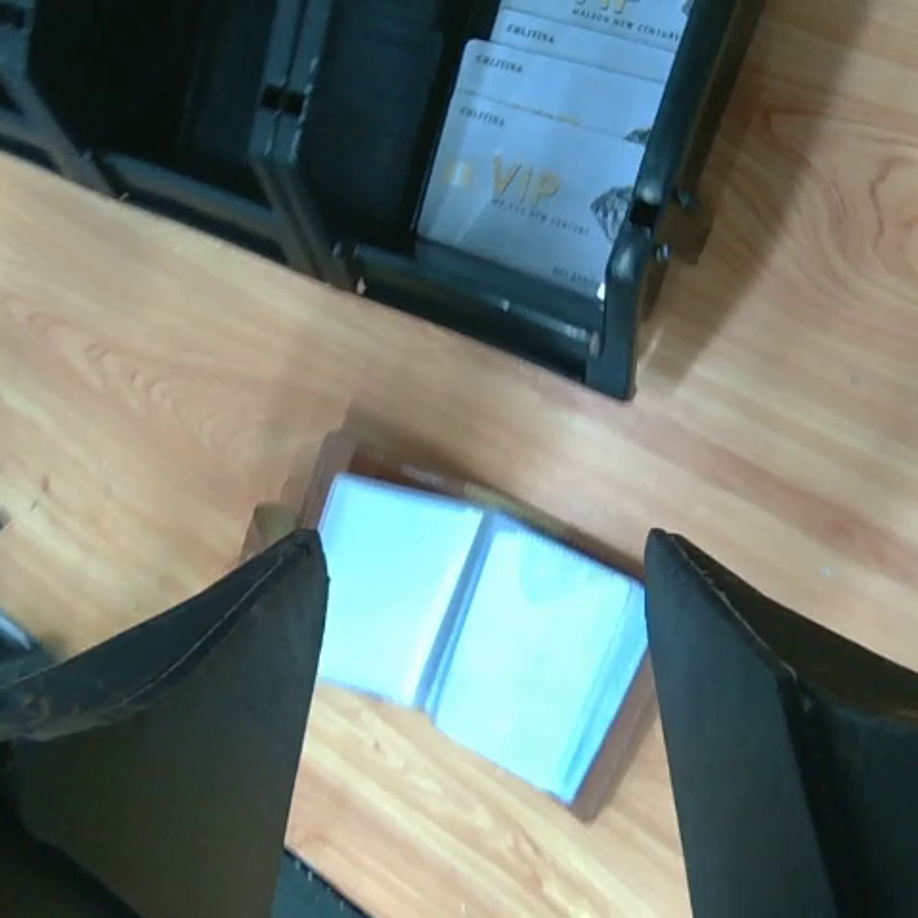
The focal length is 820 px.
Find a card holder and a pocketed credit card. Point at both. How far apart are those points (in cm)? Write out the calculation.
Card holder: pixel (297, 113), depth ≈ 24.3 cm
Pocketed credit card: pixel (528, 199), depth ≈ 29.3 cm
Difference across the image ≈ 7.2 cm
Depth difference = 29.3 − 24.3 = 5.0 cm
Distance = √(difference across the image² + depth difference²) = √(7.2² + 5.0²) = 8.8 cm
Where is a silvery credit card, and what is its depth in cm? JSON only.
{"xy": [645, 58], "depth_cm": 27.0}
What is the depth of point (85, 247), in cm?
39.1
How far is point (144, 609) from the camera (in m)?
0.410
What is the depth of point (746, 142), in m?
0.267
